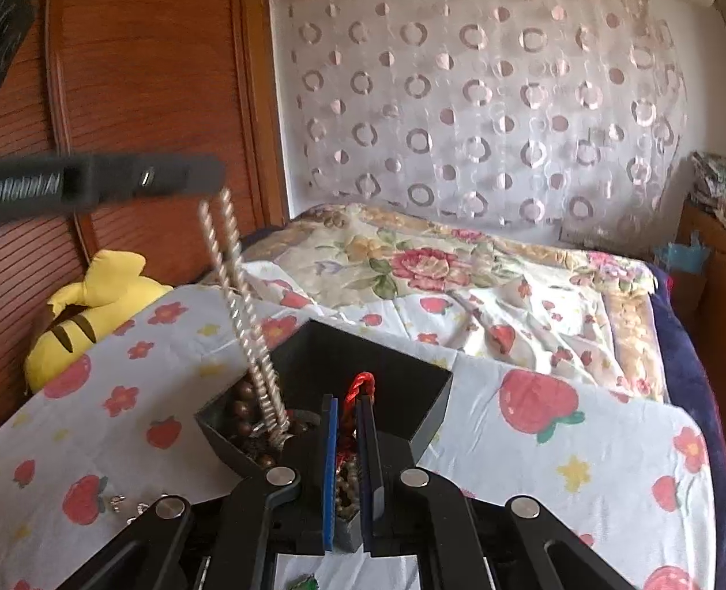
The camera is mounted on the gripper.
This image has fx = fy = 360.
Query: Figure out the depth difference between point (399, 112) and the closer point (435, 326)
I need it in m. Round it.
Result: around 1.0m
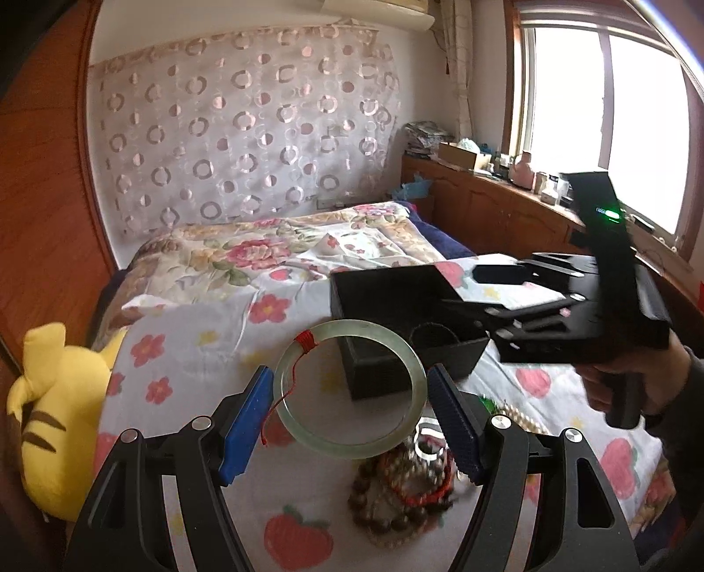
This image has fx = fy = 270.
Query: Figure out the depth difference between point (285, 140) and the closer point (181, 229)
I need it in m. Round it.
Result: around 0.5m
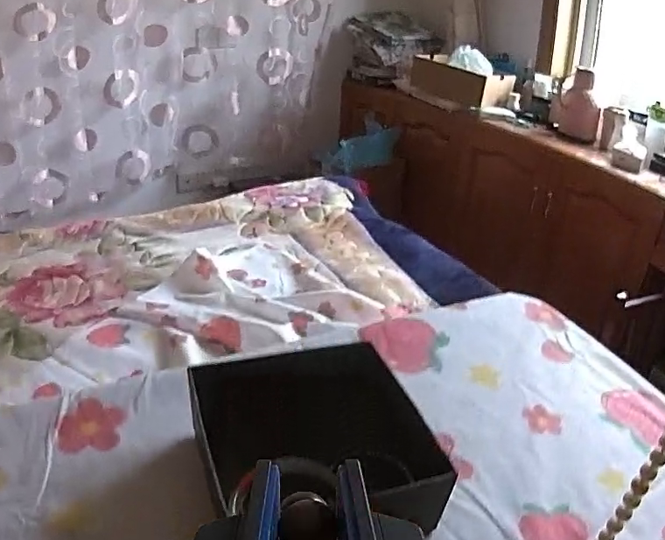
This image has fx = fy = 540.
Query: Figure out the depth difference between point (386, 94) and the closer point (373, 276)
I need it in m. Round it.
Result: around 0.9m
